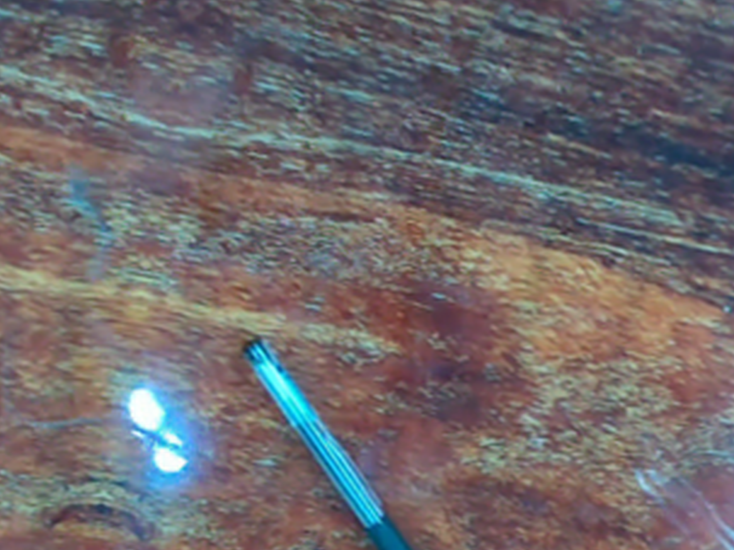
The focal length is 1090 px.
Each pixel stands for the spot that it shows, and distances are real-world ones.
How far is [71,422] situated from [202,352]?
0.175 feet

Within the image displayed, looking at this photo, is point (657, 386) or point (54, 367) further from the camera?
point (657, 386)

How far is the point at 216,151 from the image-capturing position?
1.248 feet

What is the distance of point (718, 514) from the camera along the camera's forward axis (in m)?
0.437

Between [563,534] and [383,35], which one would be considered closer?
[383,35]

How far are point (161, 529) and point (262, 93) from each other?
164mm

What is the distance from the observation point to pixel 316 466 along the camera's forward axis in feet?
1.341

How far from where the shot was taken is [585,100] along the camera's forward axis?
15.54 inches

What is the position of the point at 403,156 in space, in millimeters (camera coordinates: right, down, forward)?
(13, -42, 389)

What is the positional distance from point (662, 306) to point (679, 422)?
0.048 meters

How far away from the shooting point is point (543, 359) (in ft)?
1.353

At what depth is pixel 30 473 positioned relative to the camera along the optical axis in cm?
39.3

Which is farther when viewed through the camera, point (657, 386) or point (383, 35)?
point (657, 386)

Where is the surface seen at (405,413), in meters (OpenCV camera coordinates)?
(0.015, 0.052, 0.409)

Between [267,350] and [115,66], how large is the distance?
0.110 metres

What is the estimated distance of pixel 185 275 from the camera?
0.387 meters

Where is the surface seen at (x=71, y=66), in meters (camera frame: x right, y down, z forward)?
(-0.098, -0.069, 0.368)

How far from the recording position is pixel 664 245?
0.410 metres

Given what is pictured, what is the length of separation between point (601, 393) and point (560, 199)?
0.078 m

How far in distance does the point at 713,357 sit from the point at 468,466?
104 millimetres

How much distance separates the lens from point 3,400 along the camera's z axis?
0.387 meters
